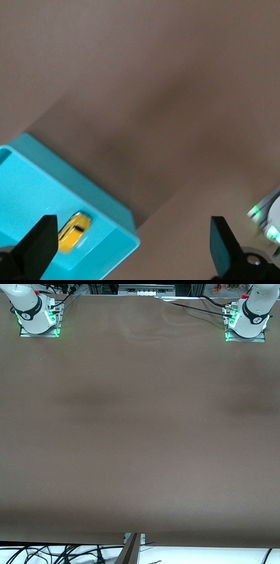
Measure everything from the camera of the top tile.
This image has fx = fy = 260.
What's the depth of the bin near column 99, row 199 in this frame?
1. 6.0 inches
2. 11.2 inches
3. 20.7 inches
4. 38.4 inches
3.
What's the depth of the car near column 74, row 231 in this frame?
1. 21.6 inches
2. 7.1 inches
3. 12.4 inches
1.
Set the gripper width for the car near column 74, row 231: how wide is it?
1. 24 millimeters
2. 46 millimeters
2.
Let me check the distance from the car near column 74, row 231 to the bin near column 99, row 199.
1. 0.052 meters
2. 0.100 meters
2.
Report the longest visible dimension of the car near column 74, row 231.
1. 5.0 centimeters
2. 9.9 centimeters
2.
